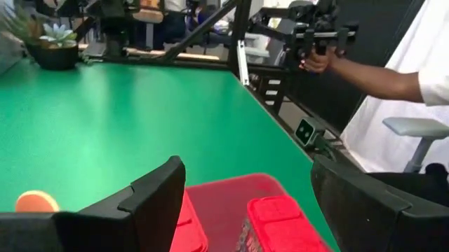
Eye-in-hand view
If I'm the end effector, what's the offset to the red lid near (x=285, y=233) from my fingertips? Answer: 1.4 inches right, 3.1 inches down and 1.5 inches forward.
